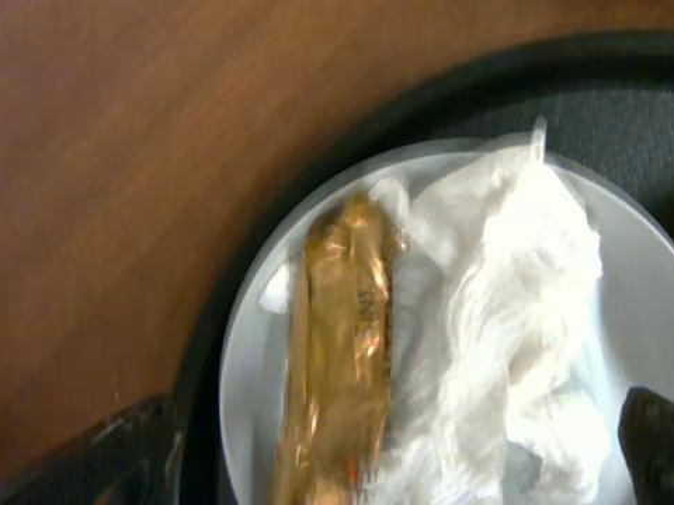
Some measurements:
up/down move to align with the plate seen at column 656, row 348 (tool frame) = down by 3.9 cm
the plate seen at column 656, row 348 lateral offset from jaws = right by 10.0 cm
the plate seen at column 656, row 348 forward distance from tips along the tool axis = 7.2 cm
